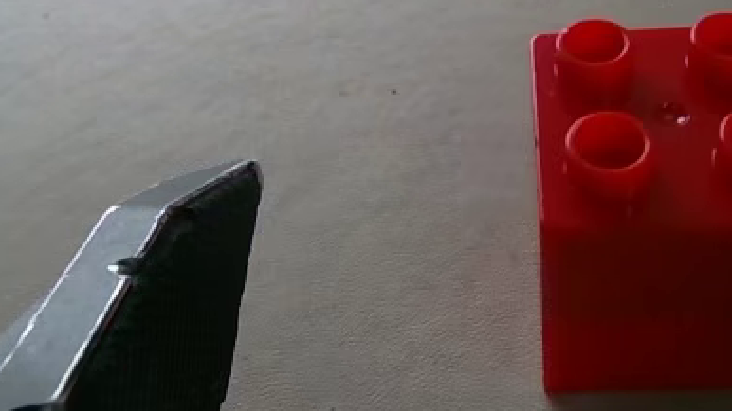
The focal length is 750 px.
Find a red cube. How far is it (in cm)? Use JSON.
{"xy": [698, 213], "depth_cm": 7.4}
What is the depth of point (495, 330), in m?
0.106
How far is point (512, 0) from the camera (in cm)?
16.3
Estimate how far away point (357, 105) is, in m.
0.144
